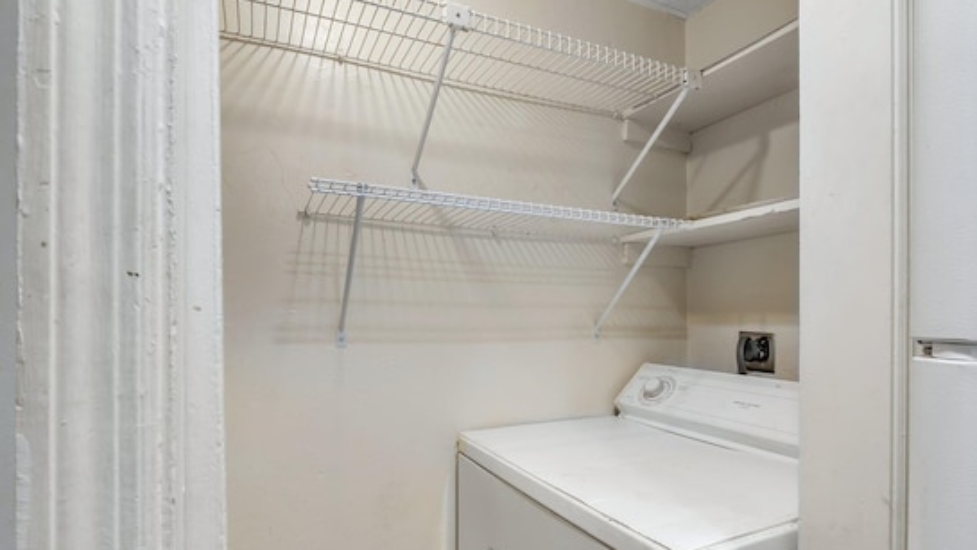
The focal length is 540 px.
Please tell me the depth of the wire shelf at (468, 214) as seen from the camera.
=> 1.381 m
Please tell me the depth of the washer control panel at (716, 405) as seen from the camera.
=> 1.329 m
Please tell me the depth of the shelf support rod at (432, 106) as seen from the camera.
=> 1.182 m
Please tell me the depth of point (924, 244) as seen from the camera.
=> 0.674 m
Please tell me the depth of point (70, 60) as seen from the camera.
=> 0.493 m
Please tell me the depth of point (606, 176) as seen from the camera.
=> 1.594 m
